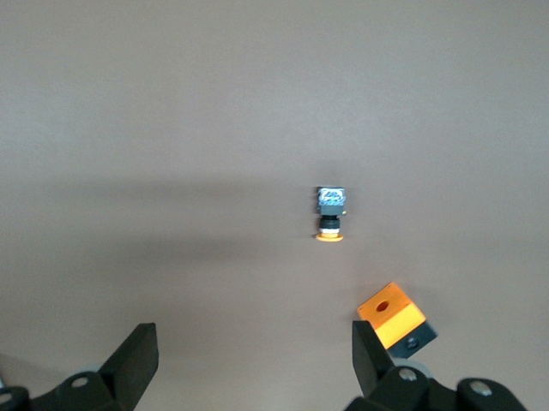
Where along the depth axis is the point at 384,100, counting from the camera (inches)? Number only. 18.1
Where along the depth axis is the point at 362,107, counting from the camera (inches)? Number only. 18.2
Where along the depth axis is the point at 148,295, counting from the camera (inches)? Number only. 20.0
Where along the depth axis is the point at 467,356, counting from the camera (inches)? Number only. 21.1
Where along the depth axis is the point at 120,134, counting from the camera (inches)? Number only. 18.3
